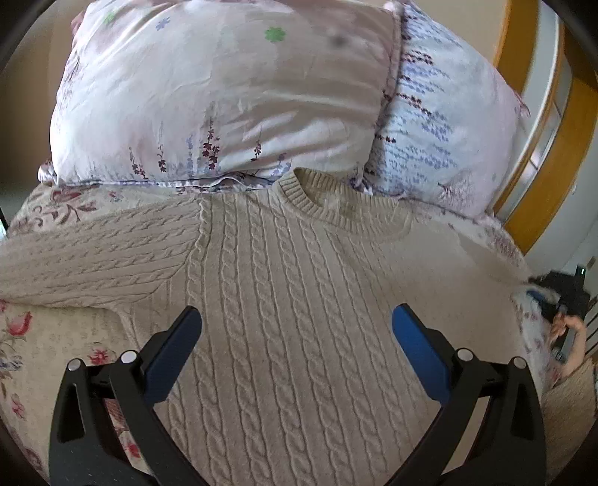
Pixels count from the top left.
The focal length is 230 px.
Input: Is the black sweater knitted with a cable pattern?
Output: It has a cable pattern, but it's beige, not black.
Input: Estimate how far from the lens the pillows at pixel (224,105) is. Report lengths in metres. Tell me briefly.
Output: 0.201 m or so.
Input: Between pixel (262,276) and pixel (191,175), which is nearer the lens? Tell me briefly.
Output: Pixel (262,276) is nearer the lens.
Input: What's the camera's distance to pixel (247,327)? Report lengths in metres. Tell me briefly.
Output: Pixel (247,327) sits about 0.165 m away.
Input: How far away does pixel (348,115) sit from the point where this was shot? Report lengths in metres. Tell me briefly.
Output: The depth is 0.267 m.
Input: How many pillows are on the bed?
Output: Two.
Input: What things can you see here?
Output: A sweater, pillows, a floral bed cover, a hand holding a black device, and gripper fingers.
